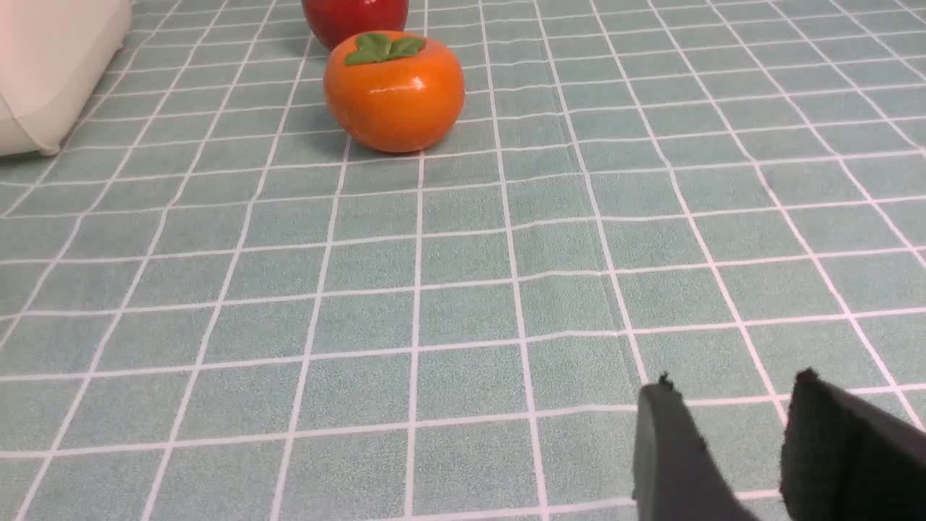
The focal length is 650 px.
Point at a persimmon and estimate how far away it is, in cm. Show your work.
Pixel: (393, 71)
Edge pixels: (324, 75), (461, 107)
Span in the image = sqrt((461 - 324)^2 + (107 - 75)^2) = 141 px
Physical span ≈ 8.2 cm
Depth = focal length * physical span / span in the image = 650 * 8.2 / 141 = 37.8 cm
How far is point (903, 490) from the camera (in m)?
0.080
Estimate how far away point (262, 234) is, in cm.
36.4
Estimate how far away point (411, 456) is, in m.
0.259
